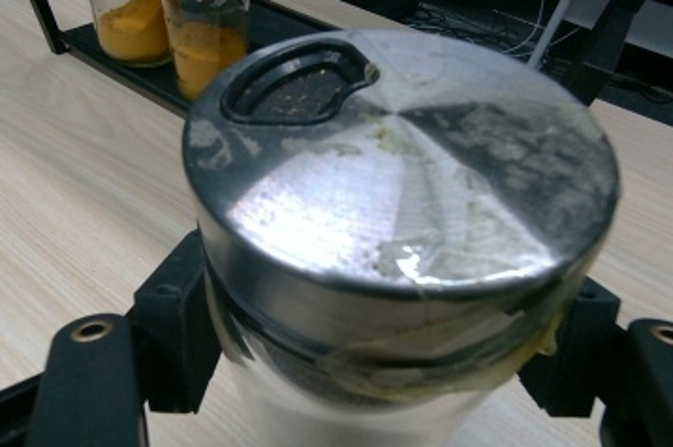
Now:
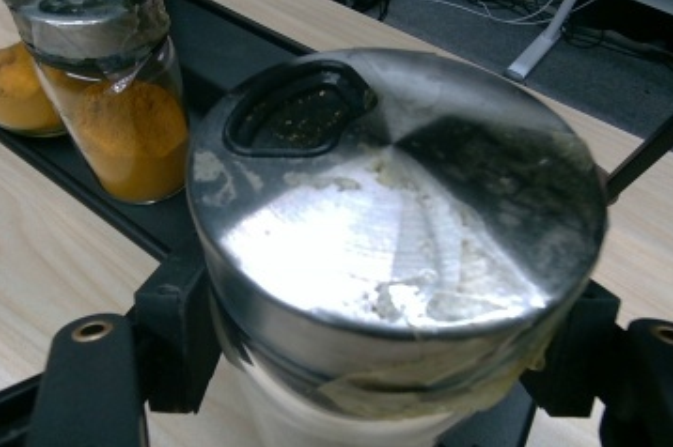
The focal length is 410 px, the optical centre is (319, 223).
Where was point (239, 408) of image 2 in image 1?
hidden
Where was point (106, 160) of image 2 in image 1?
[196, 68]
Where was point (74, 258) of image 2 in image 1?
[167, 141]
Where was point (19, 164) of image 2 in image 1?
[120, 88]
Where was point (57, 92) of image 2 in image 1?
[171, 10]
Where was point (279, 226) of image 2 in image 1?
moved
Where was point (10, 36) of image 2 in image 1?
out of view
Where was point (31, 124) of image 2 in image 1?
[134, 55]
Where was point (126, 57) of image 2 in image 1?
out of view
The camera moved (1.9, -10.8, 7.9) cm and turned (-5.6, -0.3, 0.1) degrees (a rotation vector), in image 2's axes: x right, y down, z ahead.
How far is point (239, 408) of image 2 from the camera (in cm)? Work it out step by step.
Same point in image 1: hidden, so can't triangulate
Depth: about 18.4 cm
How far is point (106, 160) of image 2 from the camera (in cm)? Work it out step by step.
Same point in image 1: (196, 68)
Lens distortion: small
Without the rotation = (196, 68) rotated by (5.6, 0.3, -0.1) degrees = (193, 21)
Parallax in y = 21 - 160 = -139 px
Pixels from centre = 21 - 223 = -202 px
Depth = (focal length * move down - pixels from centre * move ahead) / parallax = (410 * (-10.8) - (-202) * 7.9) / (-139) = (-4428 - (-1595.8)) / (-139) = -2832.2 / (-139) = 20.4 cm
